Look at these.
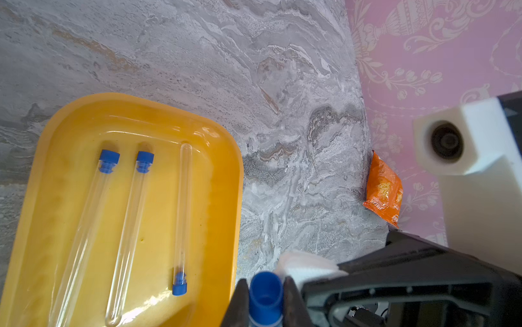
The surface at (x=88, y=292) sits 20.3 cm from the camera.
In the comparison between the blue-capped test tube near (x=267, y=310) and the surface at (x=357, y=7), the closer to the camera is the blue-capped test tube near (x=267, y=310).
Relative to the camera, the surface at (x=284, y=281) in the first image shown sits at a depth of 8.9 cm.
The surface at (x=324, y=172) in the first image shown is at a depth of 43.4 cm.
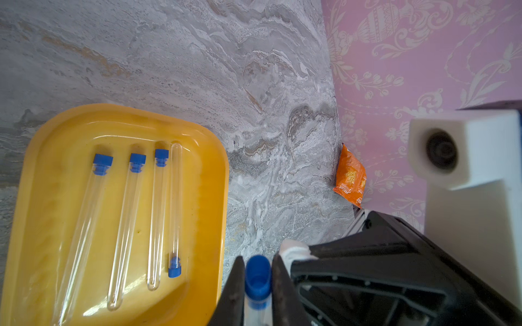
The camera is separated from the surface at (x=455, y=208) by 9.8 cm.
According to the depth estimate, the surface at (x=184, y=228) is 25.4 cm from the camera.
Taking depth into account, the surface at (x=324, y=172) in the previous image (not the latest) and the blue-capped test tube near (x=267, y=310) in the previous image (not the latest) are 37.7 cm apart.
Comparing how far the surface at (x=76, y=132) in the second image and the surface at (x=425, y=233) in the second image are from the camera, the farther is the surface at (x=76, y=132) in the second image.
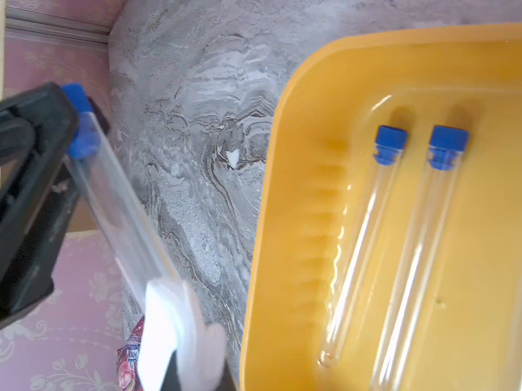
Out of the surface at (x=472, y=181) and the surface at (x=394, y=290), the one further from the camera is the surface at (x=394, y=290).
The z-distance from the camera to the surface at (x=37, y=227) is 12.2 cm.
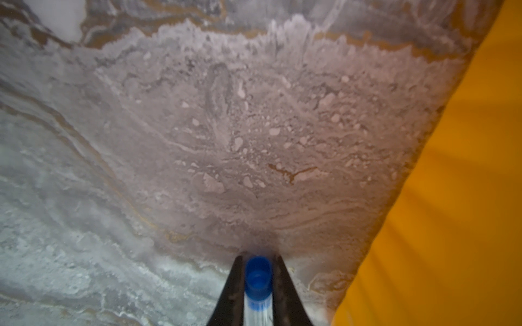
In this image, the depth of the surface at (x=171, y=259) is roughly 9.5 cm.
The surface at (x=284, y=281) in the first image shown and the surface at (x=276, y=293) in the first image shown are 0.5 cm apart.
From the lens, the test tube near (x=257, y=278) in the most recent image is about 8.7 cm away.
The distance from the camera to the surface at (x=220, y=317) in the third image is 39.5 cm.
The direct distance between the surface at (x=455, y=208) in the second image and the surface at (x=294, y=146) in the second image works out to 32.3 cm.
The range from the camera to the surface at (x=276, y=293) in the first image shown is 8.7 cm.
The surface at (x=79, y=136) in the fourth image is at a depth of 7.3 cm.
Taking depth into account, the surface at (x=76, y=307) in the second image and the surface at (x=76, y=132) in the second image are 16.2 cm apart.
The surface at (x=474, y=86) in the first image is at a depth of 44.8 cm.
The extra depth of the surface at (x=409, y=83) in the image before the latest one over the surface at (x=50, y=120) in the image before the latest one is 12.1 cm.
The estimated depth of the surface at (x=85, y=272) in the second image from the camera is 18.8 cm.
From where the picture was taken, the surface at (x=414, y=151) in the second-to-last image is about 22.7 cm away.
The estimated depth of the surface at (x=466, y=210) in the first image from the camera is 11.6 cm.
